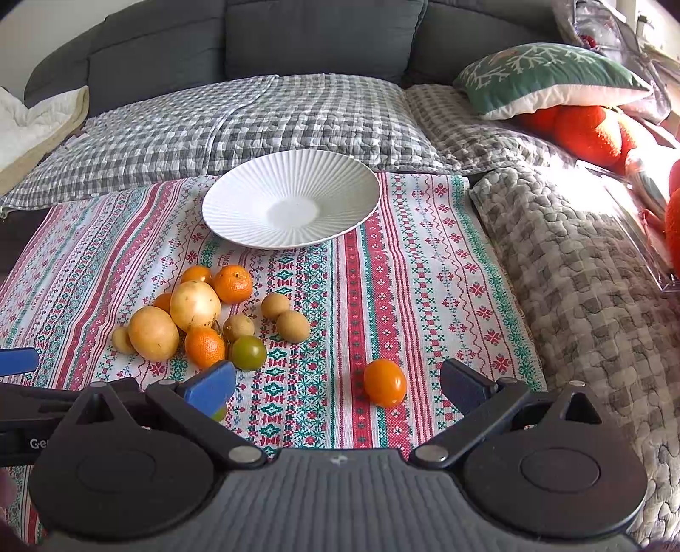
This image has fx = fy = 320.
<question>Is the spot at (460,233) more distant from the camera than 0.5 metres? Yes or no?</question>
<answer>No</answer>
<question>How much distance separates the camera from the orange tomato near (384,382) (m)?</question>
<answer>0.218</answer>
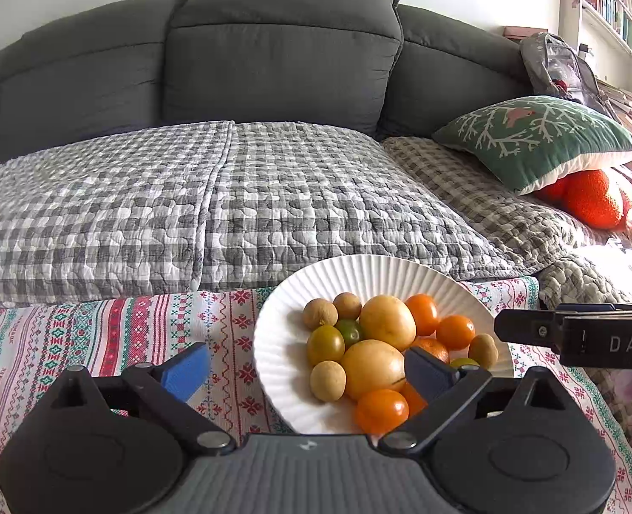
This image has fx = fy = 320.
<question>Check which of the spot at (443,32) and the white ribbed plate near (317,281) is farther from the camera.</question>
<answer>spot at (443,32)</answer>
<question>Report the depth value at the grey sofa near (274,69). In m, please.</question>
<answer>0.634</answer>
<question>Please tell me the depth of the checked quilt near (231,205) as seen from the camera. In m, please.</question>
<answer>0.333</answer>
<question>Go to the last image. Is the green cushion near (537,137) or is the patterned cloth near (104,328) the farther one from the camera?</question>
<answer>green cushion</answer>
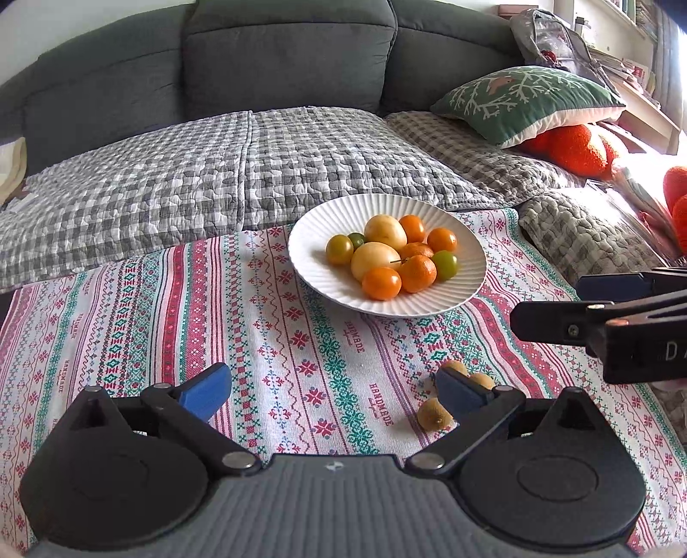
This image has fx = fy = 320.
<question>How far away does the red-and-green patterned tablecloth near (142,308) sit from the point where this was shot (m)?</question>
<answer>0.300</answer>
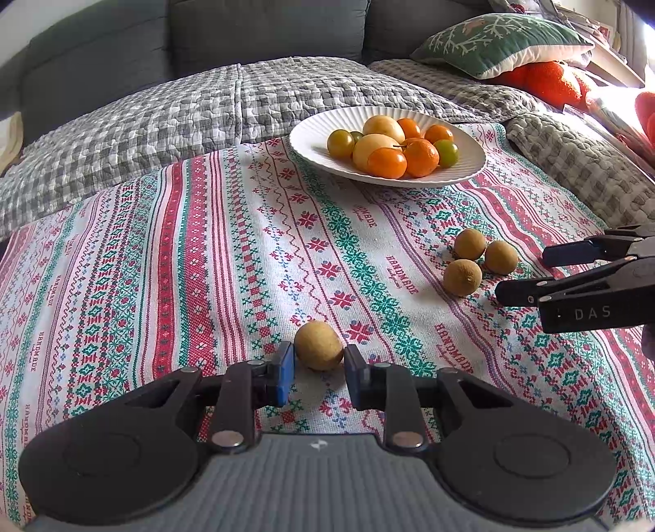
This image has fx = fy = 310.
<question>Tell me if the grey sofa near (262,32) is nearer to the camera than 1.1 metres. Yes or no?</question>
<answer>Yes</answer>
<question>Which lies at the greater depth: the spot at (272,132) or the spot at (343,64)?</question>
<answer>spot at (343,64)</answer>
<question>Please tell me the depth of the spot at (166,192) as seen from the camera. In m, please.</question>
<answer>0.302</answer>
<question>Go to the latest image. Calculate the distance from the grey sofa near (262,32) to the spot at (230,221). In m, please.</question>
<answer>0.710</answer>
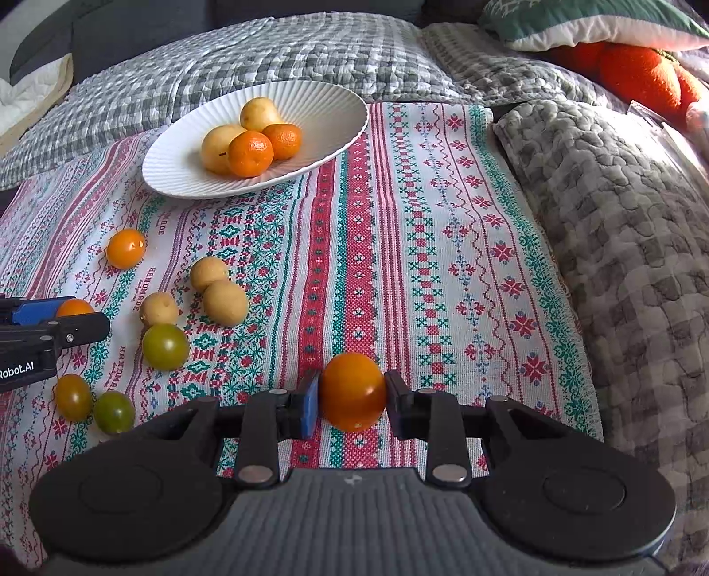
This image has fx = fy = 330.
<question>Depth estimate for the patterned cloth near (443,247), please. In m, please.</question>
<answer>0.212</answer>
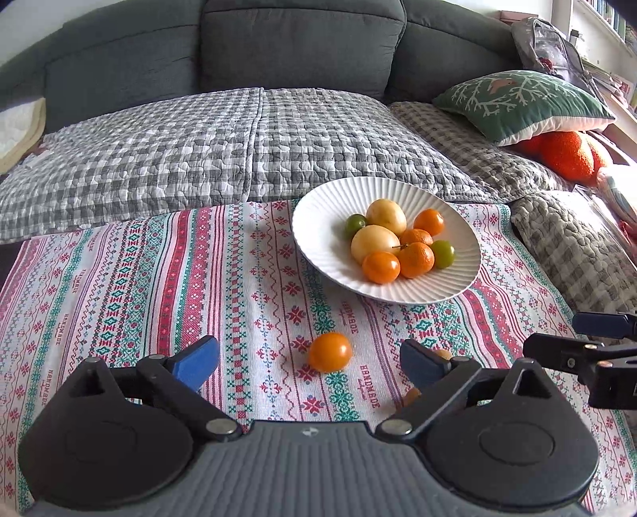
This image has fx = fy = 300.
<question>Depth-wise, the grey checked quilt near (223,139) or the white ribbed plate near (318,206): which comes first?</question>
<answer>white ribbed plate</answer>
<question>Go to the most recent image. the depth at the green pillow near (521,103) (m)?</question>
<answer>0.393</answer>
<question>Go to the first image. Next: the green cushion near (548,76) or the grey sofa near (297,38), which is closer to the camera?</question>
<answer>green cushion</answer>
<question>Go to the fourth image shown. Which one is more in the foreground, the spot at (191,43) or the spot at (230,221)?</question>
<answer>spot at (230,221)</answer>
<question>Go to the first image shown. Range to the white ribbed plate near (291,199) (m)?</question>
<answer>0.398</answer>
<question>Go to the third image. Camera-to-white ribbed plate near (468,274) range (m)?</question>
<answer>0.307</answer>
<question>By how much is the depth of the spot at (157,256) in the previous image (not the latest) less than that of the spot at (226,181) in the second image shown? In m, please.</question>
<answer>0.150</answer>
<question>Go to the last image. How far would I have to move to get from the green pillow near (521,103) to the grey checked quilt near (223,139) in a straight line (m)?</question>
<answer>0.551</answer>
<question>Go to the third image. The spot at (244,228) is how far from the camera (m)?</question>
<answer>0.393</answer>
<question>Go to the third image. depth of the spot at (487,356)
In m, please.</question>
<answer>0.271</answer>
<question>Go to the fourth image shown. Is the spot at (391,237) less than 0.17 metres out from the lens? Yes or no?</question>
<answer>No</answer>
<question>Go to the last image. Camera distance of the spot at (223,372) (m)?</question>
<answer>0.222</answer>
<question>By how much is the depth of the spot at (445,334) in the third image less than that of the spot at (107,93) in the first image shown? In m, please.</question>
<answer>0.444</answer>
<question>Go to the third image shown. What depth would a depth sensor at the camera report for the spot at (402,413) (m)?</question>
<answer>0.236</answer>
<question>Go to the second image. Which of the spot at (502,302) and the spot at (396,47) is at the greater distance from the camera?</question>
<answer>spot at (396,47)</answer>
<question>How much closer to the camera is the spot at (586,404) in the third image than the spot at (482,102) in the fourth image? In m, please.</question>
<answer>0.331</answer>
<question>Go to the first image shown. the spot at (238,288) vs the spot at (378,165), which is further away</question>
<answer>spot at (378,165)</answer>
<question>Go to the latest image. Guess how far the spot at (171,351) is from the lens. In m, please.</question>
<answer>0.229</answer>
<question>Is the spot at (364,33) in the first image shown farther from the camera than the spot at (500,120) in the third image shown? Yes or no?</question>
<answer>Yes</answer>
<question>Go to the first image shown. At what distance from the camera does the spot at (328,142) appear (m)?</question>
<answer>0.433</answer>
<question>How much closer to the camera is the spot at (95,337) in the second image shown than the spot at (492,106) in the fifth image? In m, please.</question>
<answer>0.048</answer>
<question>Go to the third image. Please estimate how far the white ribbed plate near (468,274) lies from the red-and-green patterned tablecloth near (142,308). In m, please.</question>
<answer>0.346</answer>
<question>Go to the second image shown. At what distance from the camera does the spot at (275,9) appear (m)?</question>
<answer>0.598</answer>
